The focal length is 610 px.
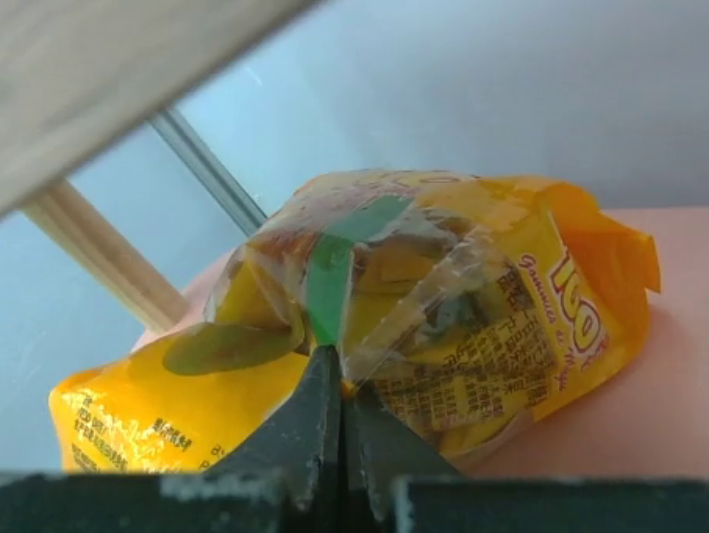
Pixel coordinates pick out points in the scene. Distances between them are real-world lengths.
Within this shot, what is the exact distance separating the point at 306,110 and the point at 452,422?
1.377 feet

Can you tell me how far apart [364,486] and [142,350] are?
0.132 meters

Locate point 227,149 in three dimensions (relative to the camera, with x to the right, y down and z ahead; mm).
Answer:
(-148, -135, 716)

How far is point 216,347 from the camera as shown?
0.175 meters

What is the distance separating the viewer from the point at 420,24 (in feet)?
1.192

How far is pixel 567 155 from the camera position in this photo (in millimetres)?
371

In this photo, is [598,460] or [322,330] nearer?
[322,330]

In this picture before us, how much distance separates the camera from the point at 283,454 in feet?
0.280

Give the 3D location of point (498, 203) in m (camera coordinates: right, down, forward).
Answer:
(0.038, -0.016, 0.164)

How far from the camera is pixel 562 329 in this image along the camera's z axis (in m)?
0.165

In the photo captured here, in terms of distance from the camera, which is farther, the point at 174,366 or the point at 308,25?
the point at 308,25

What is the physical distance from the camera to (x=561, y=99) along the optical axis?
343 mm

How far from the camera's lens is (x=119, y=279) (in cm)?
35.4

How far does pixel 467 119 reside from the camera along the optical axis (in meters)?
0.406

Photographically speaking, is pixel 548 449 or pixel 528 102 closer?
pixel 548 449

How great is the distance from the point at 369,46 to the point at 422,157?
0.319 feet
